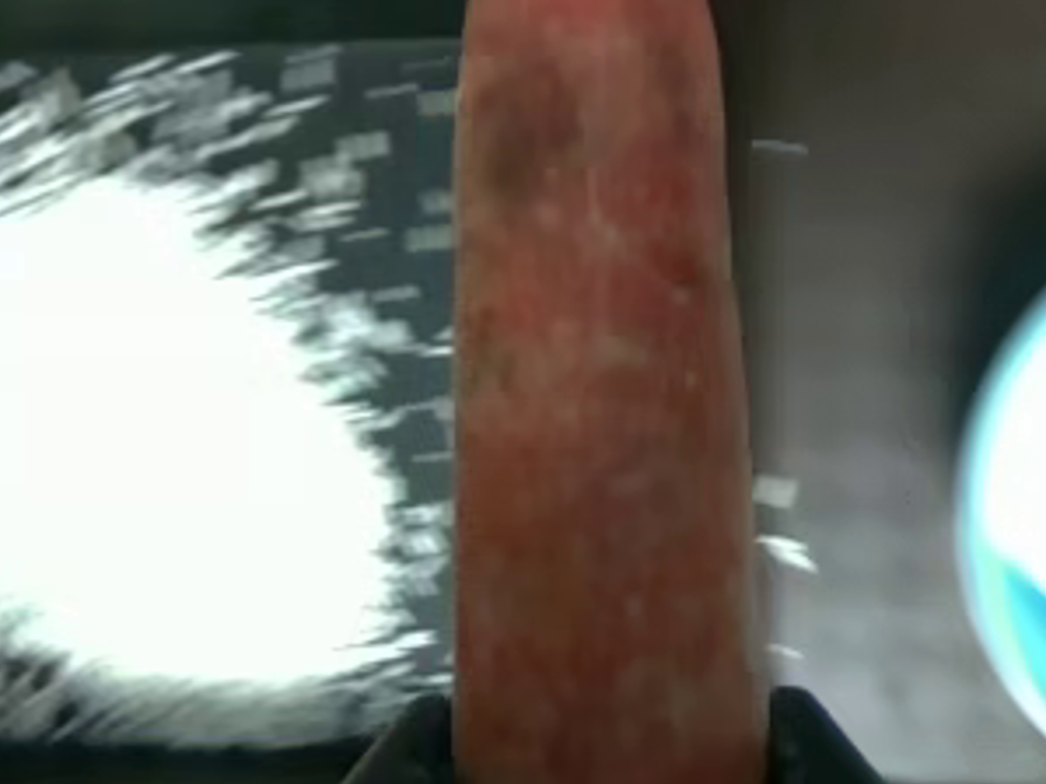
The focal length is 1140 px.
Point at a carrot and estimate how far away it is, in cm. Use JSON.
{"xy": [610, 645], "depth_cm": 7.7}
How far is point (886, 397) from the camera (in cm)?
25.7
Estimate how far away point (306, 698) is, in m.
0.268
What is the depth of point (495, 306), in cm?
8.5
